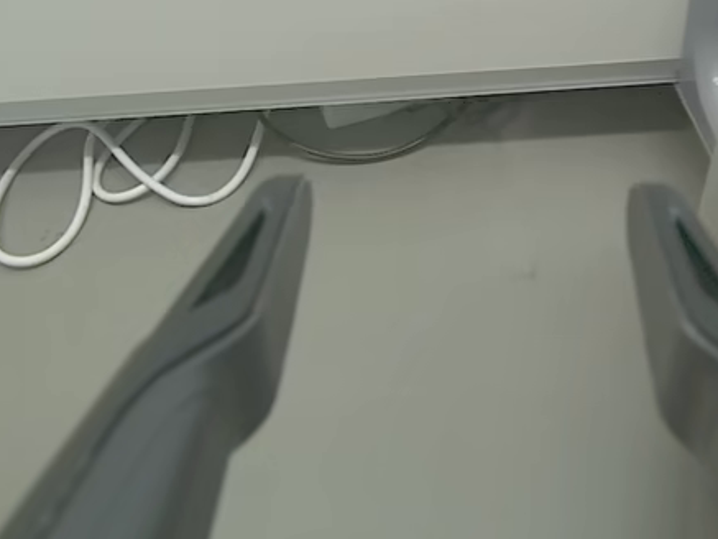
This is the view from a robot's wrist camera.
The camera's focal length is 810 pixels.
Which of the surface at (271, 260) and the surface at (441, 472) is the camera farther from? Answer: The surface at (441, 472).
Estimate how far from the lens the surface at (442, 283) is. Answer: About 0.532 metres.
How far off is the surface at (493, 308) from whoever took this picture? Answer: About 0.512 metres.
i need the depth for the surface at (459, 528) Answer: About 0.422 metres.
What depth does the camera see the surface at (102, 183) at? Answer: About 0.641 metres.
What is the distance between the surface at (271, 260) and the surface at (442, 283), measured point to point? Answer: About 0.444 metres.
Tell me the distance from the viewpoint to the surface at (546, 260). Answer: About 0.532 metres.
